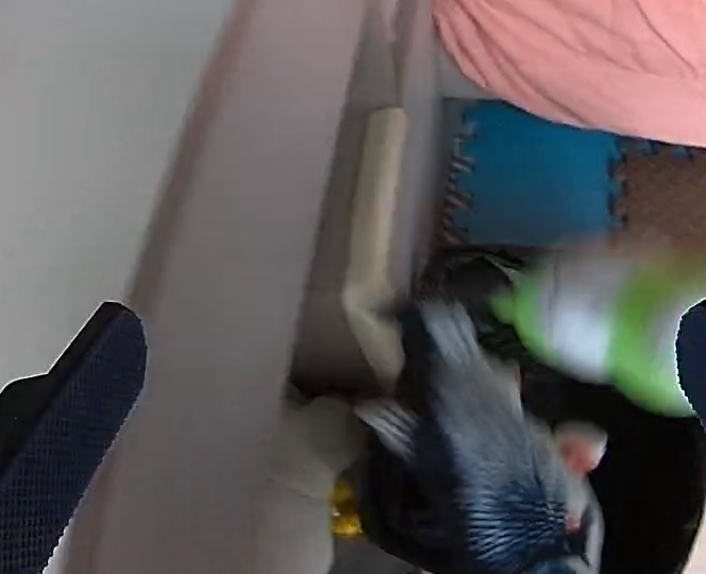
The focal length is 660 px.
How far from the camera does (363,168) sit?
582mm

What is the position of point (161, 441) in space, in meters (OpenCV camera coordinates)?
(-0.065, 0.055, 0.215)

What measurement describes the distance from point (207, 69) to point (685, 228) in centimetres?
93.1

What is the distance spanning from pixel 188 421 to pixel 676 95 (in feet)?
2.880

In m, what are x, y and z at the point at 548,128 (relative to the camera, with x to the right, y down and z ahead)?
(0.339, -0.271, 1.081)

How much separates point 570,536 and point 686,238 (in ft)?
2.661

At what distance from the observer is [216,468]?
265mm

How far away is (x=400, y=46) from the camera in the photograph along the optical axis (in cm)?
64.9

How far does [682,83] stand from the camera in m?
0.832

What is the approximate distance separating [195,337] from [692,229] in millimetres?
934

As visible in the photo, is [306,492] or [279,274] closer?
[279,274]

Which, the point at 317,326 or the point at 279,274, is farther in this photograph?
the point at 317,326

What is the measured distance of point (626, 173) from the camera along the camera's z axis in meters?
1.010

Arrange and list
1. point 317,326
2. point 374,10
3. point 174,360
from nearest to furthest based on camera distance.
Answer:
point 174,360 → point 374,10 → point 317,326

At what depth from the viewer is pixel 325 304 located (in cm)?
56.2

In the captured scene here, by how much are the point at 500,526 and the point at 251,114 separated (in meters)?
0.217

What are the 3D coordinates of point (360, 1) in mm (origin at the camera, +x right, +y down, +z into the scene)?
(4, -205, 442)

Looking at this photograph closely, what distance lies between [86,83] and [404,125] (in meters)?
0.412

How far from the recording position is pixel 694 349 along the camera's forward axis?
0.099 m

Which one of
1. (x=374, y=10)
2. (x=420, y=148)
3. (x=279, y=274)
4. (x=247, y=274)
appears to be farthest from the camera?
(x=420, y=148)

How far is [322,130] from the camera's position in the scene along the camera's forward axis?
383 millimetres

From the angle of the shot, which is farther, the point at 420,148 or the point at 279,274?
the point at 420,148

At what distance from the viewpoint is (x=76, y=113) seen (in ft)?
0.735
